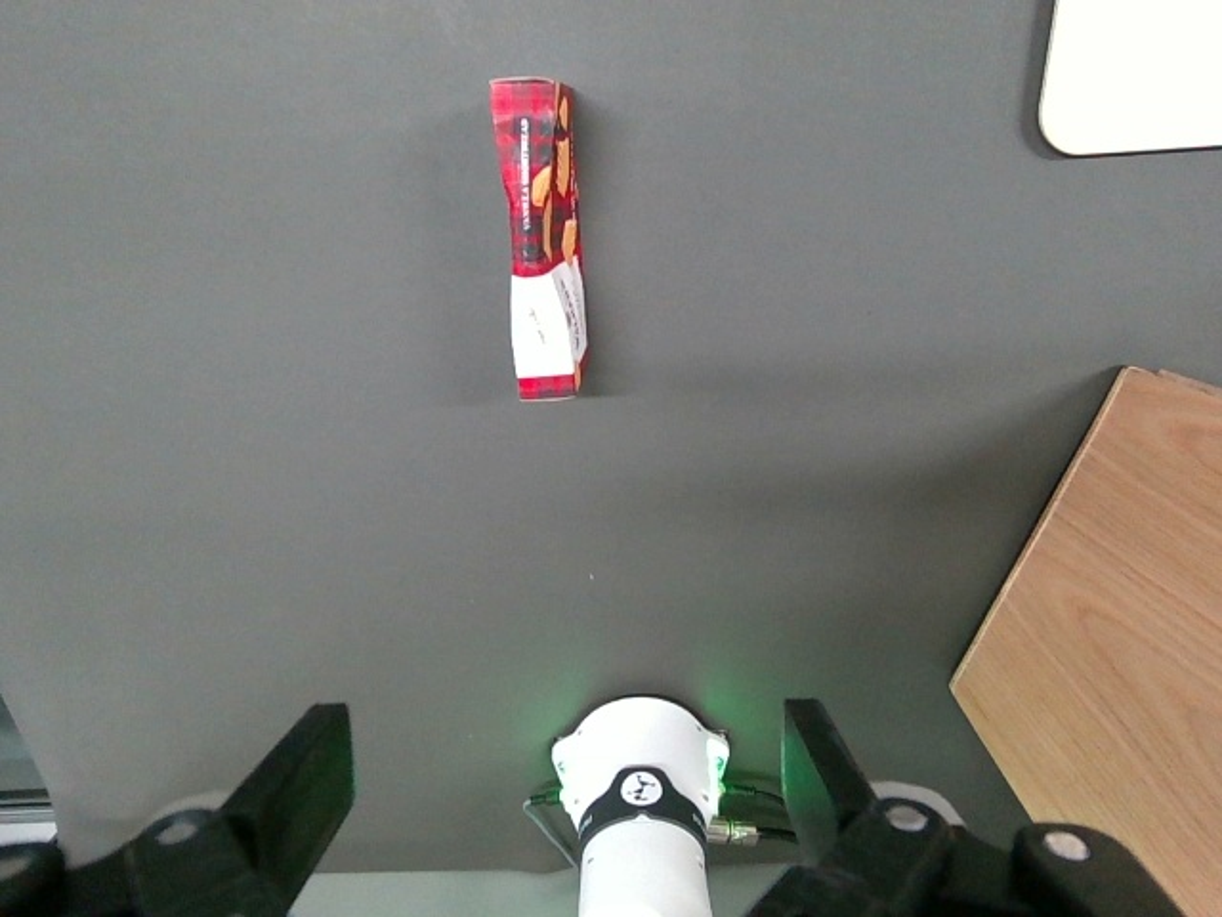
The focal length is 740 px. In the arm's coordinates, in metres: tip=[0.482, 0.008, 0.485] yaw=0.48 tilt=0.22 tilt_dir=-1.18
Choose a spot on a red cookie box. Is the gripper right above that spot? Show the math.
Red cookie box: pixel (539, 237)
Going straight down, the gripper lands at: (609, 309)
Error right in the image ~ -0.043 m
Error up in the image ~ 0.066 m
Image right, in the arm's axes = (cos(yaw), sin(yaw)) = (cos(0.48), sin(0.48)) = (0.887, 0.462)
Image up, in the arm's axes = (-sin(yaw), cos(yaw)) = (-0.462, 0.887)
Move = error right * image right + error up * image up = -0.043 * (0.887, 0.462) + 0.066 * (-0.462, 0.887) = (-0.069, 0.039) m
New position = tip + move = (0.482, 0.008) + (-0.069, 0.039) = (0.413, 0.047) m
Distance to move = sqrt((-0.069)**2 + 0.039**2) = 0.079 m
Lined up (within 0.02 m)? 0.079 >= 0.02, so no
